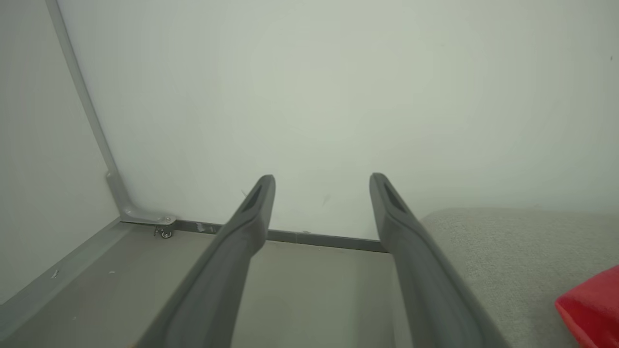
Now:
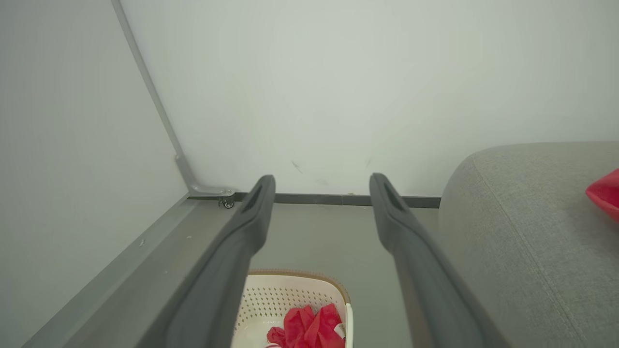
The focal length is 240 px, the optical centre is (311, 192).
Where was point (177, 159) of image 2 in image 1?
[108, 177]
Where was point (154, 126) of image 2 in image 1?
[82, 138]
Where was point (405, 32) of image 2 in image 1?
[369, 72]
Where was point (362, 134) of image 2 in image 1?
[320, 172]
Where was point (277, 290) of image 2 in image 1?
out of view
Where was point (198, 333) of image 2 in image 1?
on the gripper
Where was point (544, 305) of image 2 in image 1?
out of view
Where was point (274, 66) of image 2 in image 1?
[227, 89]
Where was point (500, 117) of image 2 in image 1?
[459, 169]
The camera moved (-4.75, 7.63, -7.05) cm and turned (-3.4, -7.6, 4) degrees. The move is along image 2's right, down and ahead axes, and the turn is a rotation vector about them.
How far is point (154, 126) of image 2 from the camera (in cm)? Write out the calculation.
Same point in image 1: (82, 138)
Lens distortion: too large to triangulate
Depth ≈ 86.3 cm
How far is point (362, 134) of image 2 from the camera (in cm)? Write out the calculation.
Same point in image 1: (320, 172)
Lens distortion: small
With the camera's turn undone = (320, 172) rotated by (3.4, 7.6, -4) degrees = (350, 155)
Disparity in y = 155 - 134 = 21 px
Pixels from centre = 155 - 192 = -37 px
Depth = (focal length · move down - pixels from centre · move ahead) / disparity = (240 · 7.63 - (-37) · (-7.05)) / 21 = (1831.2 - 260.85) / 21 = 1570.35 / 21 = 74.8 cm
